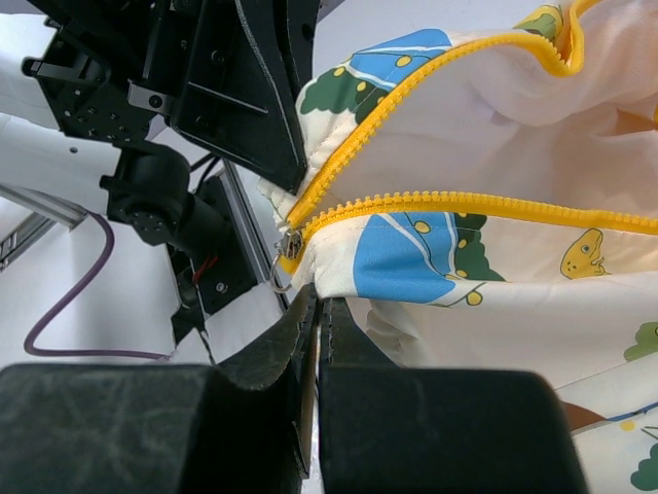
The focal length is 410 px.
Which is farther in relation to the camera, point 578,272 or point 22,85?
point 22,85

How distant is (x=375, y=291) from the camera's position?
12.1 centimetres

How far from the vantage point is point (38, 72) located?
0.822 feet

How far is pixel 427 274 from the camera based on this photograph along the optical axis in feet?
0.424

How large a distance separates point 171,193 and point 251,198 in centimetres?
12.6

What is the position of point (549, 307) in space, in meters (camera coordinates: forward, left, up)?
(0.155, -0.082, -0.024)

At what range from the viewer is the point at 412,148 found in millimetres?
165

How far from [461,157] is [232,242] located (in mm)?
340

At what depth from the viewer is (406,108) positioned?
153 mm

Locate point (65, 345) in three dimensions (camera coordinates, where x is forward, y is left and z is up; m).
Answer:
(0.559, 0.380, -0.140)

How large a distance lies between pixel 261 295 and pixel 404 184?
0.288 m

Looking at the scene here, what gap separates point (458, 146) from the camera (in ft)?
0.602

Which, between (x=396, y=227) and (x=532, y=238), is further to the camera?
(x=532, y=238)

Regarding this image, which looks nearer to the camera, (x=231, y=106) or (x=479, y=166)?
(x=231, y=106)

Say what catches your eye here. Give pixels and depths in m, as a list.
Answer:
- metal zipper slider (293, 246): 0.149 m

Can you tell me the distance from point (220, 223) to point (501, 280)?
386mm

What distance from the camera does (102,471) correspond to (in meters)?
0.029

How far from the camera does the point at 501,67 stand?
0.171m
